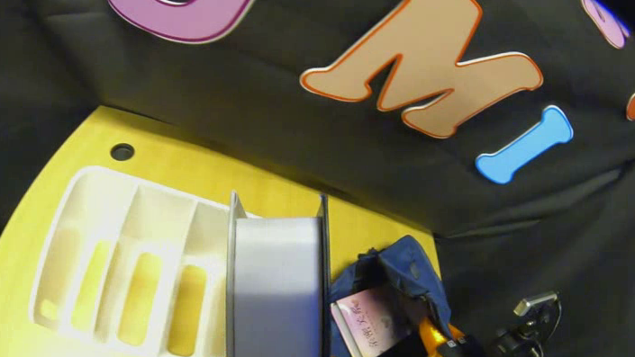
What's the camera depth reading for the pink book seen at 370,325, in mm? Answer in JSON.
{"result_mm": 527}

i need the depth for the thick book seen at 276,328
[mm] Answer in JSON.
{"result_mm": 95}

distance from camera to the point at 214,41, in mm? Answer in JSON.
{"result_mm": 351}

Distance of the bookshelf seen at 128,266 from the lens, in mm? Answer in JSON.
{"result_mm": 393}

How far from the pink book seen at 370,325 is the bookshelf seen at 128,266, in mm? Answer in JSON.
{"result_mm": 499}

In this picture, how far from the camera is the point at 378,132, in mm? Answer in JSON.
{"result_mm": 518}

Has the point at 106,147 got more than 400 millimeters of space between it and the camera? Answer in JSON.
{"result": true}

